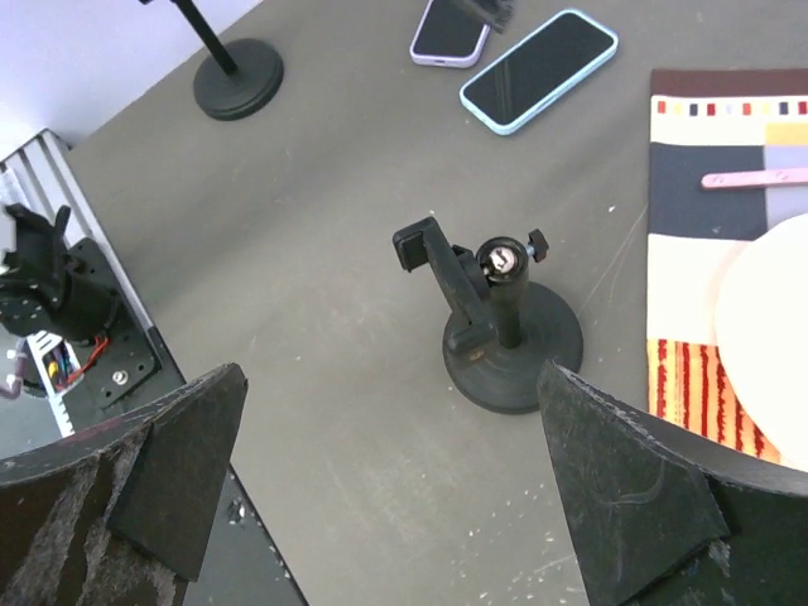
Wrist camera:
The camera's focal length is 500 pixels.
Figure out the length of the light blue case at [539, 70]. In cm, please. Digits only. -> 15.7
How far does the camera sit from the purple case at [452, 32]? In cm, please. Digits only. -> 52.8
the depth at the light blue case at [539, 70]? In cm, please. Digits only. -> 48.6
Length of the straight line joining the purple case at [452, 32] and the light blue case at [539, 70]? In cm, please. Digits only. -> 11.0
